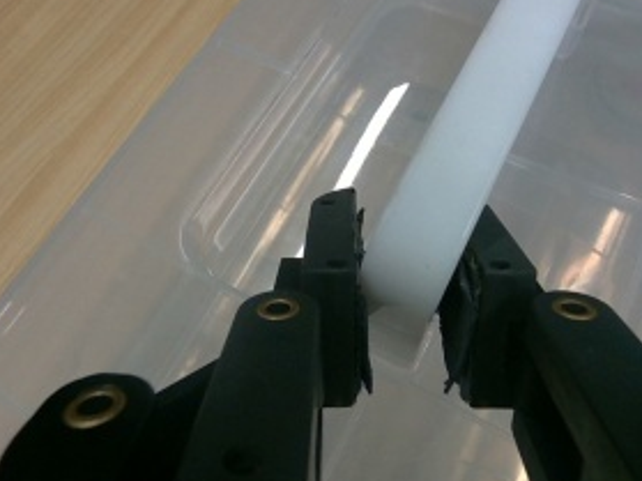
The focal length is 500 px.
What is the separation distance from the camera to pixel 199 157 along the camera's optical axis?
347 mm

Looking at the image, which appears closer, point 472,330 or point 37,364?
point 472,330

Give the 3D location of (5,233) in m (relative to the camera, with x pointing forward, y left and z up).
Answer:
(0.335, 0.201, 0.004)

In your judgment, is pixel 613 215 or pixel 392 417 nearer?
pixel 392 417

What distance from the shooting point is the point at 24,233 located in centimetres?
33.4

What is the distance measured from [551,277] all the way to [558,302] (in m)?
0.252

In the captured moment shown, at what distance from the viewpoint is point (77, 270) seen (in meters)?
0.323

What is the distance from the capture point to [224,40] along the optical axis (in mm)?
382

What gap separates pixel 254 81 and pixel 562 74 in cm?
22.6

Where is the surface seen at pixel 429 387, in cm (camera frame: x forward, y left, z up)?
(28.5, -6.3, -8.5)

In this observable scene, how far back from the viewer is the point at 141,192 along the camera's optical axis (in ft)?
1.116

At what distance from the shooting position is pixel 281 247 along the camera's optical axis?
1.049 feet

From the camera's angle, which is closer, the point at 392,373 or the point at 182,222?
the point at 392,373

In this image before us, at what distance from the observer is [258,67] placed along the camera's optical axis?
0.371 metres

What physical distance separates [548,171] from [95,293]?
0.304 metres

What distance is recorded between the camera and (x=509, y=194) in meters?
0.324

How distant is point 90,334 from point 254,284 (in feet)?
0.330

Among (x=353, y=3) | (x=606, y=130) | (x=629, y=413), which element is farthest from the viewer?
(x=353, y=3)

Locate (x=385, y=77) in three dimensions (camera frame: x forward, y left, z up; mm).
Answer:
(363, -48, 120)

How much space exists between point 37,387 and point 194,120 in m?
0.194

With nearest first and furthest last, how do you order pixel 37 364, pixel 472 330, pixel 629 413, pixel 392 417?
pixel 629 413, pixel 472 330, pixel 392 417, pixel 37 364

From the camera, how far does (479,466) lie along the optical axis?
10.61 inches

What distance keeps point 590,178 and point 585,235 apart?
0.043 metres
